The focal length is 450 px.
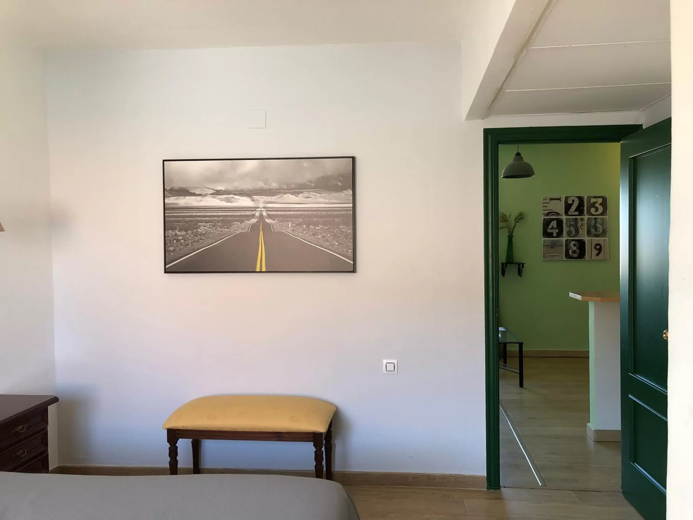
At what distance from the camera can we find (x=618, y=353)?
131 inches

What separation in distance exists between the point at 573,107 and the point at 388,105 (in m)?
1.05

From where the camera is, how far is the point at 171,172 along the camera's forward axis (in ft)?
9.08

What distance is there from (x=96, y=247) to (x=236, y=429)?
1456 mm

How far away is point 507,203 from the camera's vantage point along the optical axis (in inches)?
231

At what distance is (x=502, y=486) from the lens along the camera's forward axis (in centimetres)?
270

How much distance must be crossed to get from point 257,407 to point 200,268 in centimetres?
91

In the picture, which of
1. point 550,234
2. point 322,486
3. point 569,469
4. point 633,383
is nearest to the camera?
point 322,486

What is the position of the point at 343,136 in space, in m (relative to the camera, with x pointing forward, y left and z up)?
(2.71, 0.02, 0.74)

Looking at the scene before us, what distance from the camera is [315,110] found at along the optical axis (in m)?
2.72

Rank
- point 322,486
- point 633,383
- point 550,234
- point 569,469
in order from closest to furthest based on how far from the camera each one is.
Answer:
point 322,486 < point 633,383 < point 569,469 < point 550,234

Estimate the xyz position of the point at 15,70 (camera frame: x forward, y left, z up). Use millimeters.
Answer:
(2600, 1911, 1096)

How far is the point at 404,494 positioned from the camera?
2627 mm

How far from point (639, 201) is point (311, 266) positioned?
72.5 inches

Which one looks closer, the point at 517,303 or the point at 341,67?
the point at 341,67

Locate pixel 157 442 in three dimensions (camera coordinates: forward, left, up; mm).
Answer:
(2834, 1190, -1151)

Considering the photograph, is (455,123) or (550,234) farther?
(550,234)

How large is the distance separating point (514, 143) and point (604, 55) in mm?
859

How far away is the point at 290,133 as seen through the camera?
2734mm

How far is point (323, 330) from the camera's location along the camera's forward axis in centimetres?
276

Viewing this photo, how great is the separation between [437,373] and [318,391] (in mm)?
736

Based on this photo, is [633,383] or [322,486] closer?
[322,486]

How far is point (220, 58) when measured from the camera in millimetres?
2750
